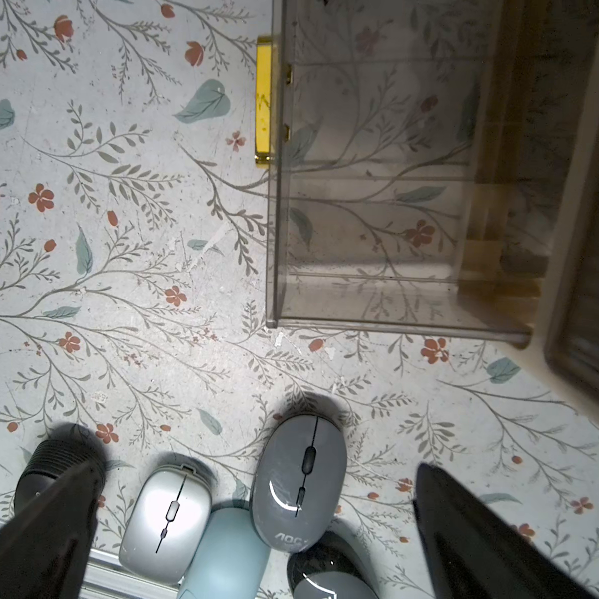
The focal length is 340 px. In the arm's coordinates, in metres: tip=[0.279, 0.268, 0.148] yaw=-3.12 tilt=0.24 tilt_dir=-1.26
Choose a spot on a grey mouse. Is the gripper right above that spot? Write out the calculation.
Grey mouse: pixel (302, 466)
Spot straight below the gripper: (276, 323)
Error right in the image: about 0.019 m
Error up in the image: about -0.087 m
Image right, in the arm's axes = (cos(yaw), sin(yaw)) = (cos(-3.12), sin(-3.12)) = (-1.000, -0.022)
Image up, in the arm's axes = (-sin(yaw), cos(yaw)) = (0.022, -1.000)
Move = error right * image right + error up * image up = 0.019 * (-1.000, -0.022) + (-0.087) * (0.022, -1.000) = (-0.021, 0.087) m
New position = tip + move = (0.279, 0.268) + (-0.021, 0.087) = (0.258, 0.355) m
Distance to move = sqrt((-0.021)^2 + 0.087^2) = 0.089 m
Lined up (within 0.02 m)? 0.089 >= 0.02, so no
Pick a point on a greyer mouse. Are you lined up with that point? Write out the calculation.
Greyer mouse: pixel (172, 508)
Spot straight below the gripper: (276, 323)
Error right in the image: about -0.076 m
Error up in the image: about -0.133 m
Image right, in the arm's axes = (cos(yaw), sin(yaw)) = (cos(-3.12), sin(-3.12)) = (-1.000, -0.022)
Image up, in the arm's axes = (-sin(yaw), cos(yaw)) = (0.022, -1.000)
Move = error right * image right + error up * image up = -0.076 * (-1.000, -0.022) + (-0.133) * (0.022, -1.000) = (0.073, 0.135) m
New position = tip + move = (0.279, 0.268) + (0.073, 0.135) = (0.352, 0.403) m
Distance to move = sqrt(0.073^2 + 0.135^2) = 0.153 m
Lined up (within 0.02 m)? 0.153 >= 0.02, so no
